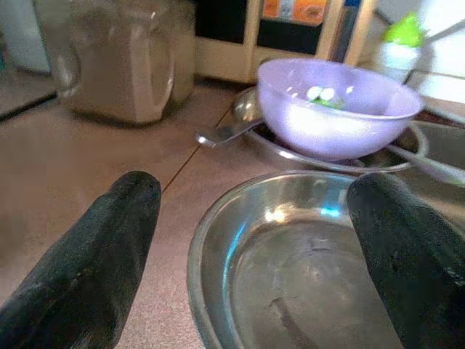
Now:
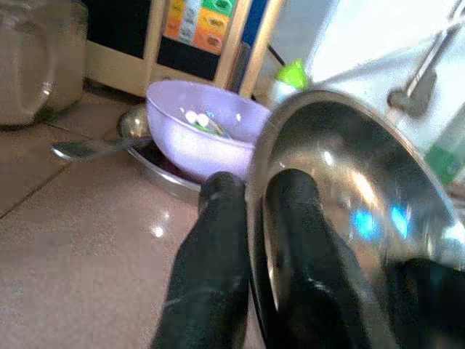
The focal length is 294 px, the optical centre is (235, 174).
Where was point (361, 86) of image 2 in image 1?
out of view
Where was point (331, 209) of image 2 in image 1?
out of view
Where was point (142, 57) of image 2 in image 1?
[243, 43]
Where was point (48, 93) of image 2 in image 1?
[170, 90]
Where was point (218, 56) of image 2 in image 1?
[319, 27]
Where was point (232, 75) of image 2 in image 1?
[335, 45]
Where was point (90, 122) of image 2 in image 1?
[204, 112]
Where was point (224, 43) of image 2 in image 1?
[326, 12]
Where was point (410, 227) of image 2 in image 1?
out of view
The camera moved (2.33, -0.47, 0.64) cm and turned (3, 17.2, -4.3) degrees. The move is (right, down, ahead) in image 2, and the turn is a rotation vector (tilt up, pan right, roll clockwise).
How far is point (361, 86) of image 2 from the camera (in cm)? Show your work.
Same point in image 1: out of view, so can't triangulate
Estimated depth ≈ 49.7 cm
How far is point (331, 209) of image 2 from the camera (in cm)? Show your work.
Same point in image 1: out of view, so can't triangulate
Estimated depth ≈ 15.8 cm
